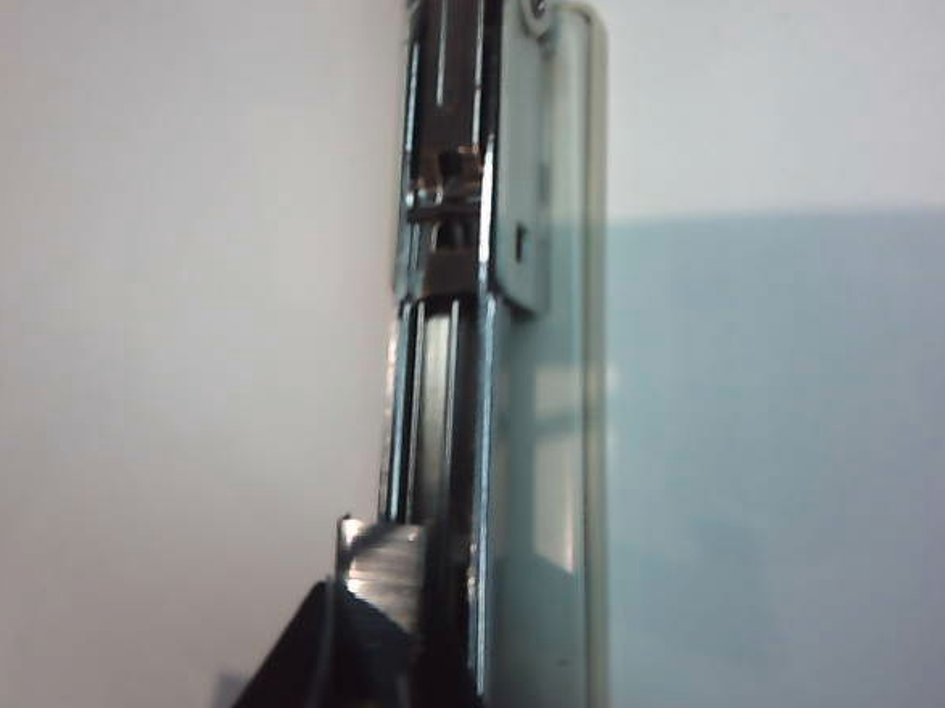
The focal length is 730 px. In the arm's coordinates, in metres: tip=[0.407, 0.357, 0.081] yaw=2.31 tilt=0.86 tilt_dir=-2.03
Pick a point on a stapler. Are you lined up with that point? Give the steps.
Stapler: at (538, 419)
Where the gripper would land if lowered straight down: (373, 604)
Offset right in the picture ~ 0.012 m
Offset up in the picture ~ 0.027 m
Picture right, in the arm's axes = (cos(yaw), sin(yaw)) = (cos(2.31), sin(2.31)) = (-0.674, 0.739)
Picture up, in the arm's axes = (-sin(yaw), cos(yaw)) = (-0.739, -0.674)
Move = offset right * picture right + offset up * picture up = 0.012 * (-0.674, 0.739) + 0.027 * (-0.739, -0.674) = (-0.028, -0.009) m
Goal = tip + move = (0.407, 0.357) + (-0.028, -0.009) = (0.379, 0.348) m
Distance to move = sqrt((-0.028)**2 + (-0.009)**2) = 0.029 m
Lined up (within 0.02 m)? 0.029 >= 0.02, so no
